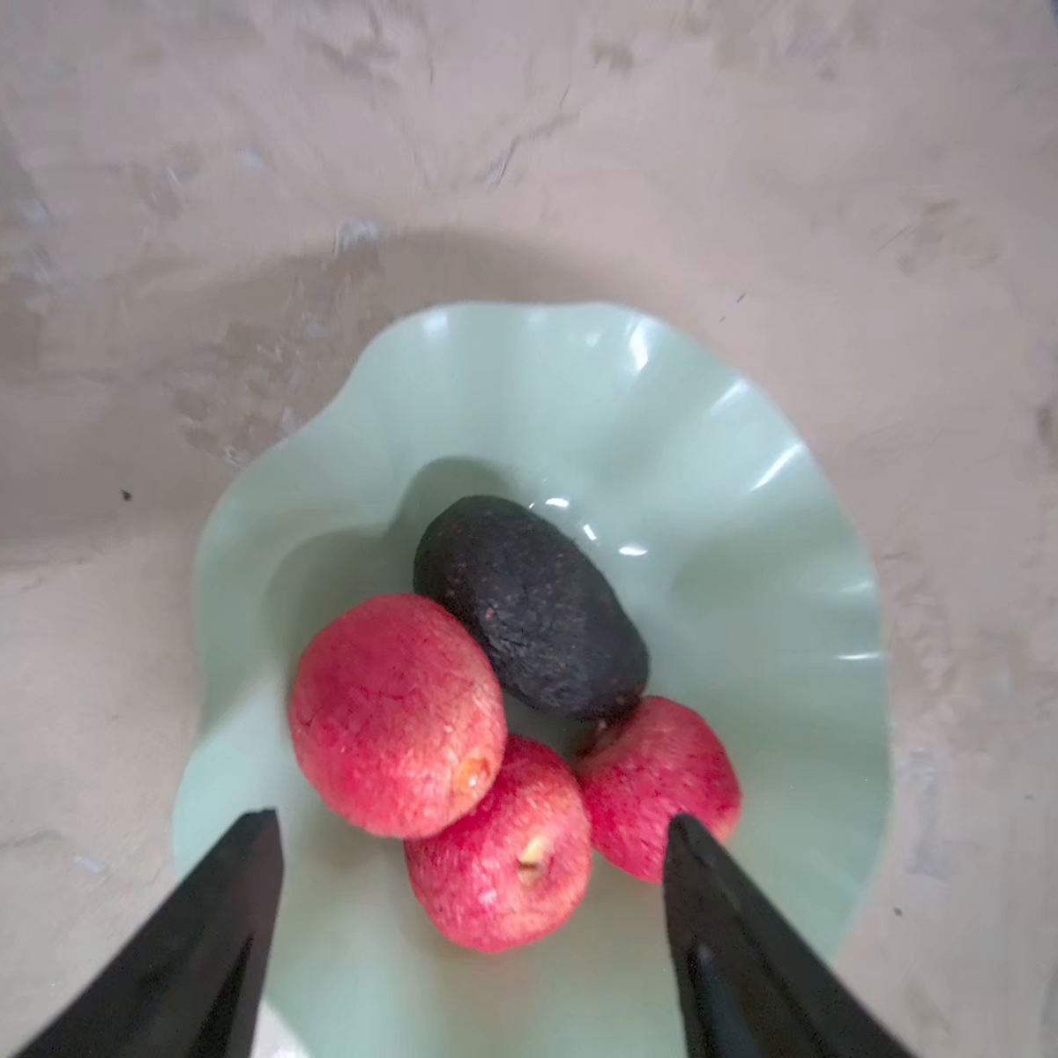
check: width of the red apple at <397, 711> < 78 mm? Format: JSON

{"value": true}

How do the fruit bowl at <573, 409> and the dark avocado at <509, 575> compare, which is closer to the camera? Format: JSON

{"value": "dark avocado"}

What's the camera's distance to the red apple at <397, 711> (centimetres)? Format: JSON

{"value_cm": 14.3}

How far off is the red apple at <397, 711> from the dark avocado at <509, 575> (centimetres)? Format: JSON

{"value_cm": 5.4}

